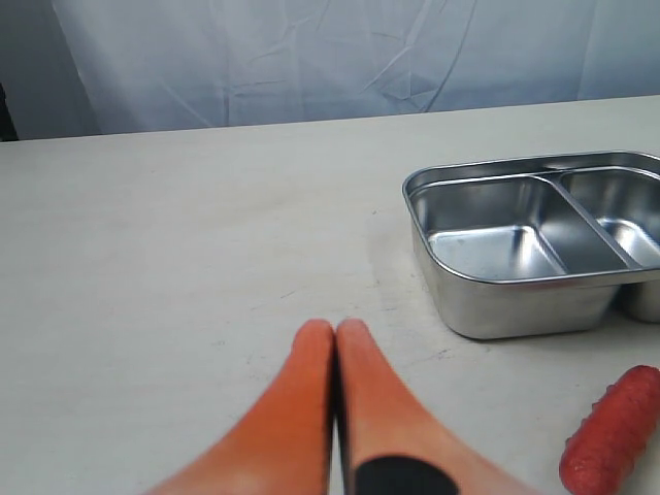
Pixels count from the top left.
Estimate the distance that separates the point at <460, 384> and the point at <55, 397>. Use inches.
That's roughly 10.0 in.
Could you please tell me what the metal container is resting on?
The metal container is resting on a pale, off-white tabletop.
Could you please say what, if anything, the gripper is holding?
The gripper doesn't appear to be holding anything.
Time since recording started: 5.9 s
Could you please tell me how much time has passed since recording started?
5.9 seconds
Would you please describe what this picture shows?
A gripper with orange fingers is over a pale tabletop that has a divided metal container and a red, sausage-shaped object on it, with a light grey-blue sheet behind.
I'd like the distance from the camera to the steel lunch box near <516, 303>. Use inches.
Roughly 12.2 in from the viewpoint.
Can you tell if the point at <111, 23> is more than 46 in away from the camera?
Nope
